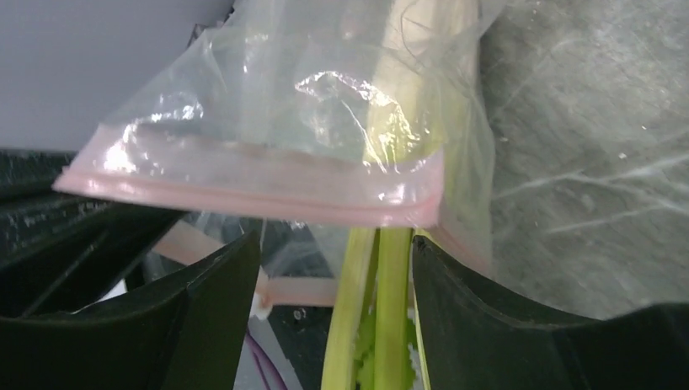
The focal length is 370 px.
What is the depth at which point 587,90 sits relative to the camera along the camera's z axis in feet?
0.639

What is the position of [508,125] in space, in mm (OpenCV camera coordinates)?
(102, -44, 226)

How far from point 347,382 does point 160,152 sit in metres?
0.113

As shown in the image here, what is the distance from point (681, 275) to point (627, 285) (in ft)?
0.078

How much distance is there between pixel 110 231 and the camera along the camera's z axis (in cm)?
10.8

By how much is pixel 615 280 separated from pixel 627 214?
0.121 feet

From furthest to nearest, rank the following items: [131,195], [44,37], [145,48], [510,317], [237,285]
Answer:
[145,48]
[44,37]
[237,285]
[131,195]
[510,317]

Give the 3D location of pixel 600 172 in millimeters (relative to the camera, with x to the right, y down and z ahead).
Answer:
(139, -12, 195)

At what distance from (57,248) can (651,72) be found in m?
0.251

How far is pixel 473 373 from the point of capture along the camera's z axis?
7.5 centimetres

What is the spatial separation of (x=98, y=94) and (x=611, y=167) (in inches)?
22.21

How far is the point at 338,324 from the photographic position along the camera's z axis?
15.5cm

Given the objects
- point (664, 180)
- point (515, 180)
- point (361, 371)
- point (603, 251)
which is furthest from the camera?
point (515, 180)

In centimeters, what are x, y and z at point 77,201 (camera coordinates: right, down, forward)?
(-7.0, 0.2, 9.6)

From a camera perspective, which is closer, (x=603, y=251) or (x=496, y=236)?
(x=603, y=251)

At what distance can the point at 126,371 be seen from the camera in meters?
0.062

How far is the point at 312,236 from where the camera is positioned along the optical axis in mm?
372

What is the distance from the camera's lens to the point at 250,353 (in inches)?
18.83

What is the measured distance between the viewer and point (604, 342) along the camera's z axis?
41 millimetres

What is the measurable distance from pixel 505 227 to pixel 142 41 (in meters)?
0.465

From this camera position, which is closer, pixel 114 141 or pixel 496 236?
pixel 114 141

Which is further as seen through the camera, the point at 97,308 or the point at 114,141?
the point at 114,141

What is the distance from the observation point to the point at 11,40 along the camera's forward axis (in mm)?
381
